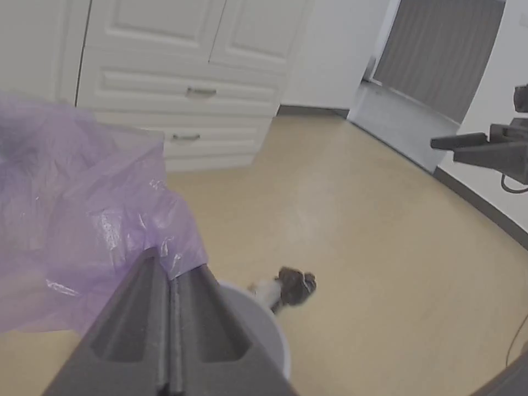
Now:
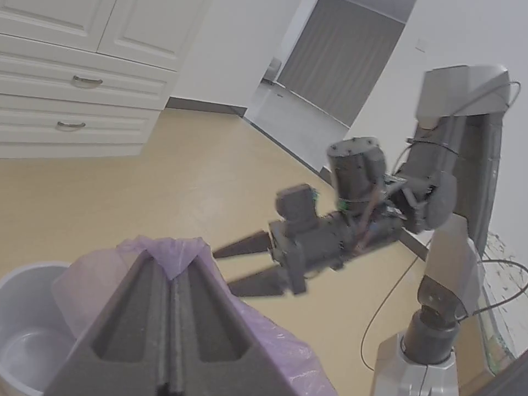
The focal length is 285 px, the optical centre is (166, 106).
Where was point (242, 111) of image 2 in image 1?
[344, 113]
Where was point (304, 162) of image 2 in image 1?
[415, 162]
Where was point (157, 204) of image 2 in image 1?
[276, 215]
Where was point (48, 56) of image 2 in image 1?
[163, 70]
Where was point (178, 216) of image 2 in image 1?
[298, 226]
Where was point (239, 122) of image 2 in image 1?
[343, 125]
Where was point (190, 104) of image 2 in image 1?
[294, 110]
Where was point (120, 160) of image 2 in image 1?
[233, 171]
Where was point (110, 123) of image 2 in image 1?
[223, 134]
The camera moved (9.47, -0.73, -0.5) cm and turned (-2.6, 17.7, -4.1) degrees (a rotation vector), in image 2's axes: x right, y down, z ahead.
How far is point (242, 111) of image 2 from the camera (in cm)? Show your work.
Same point in image 1: (344, 113)
Lens distortion: too large to triangulate
Depth by eye ≈ 275.2 cm
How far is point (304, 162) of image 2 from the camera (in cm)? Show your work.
Same point in image 1: (415, 162)
Lens distortion: too large to triangulate
Depth by eye ≈ 229.3 cm
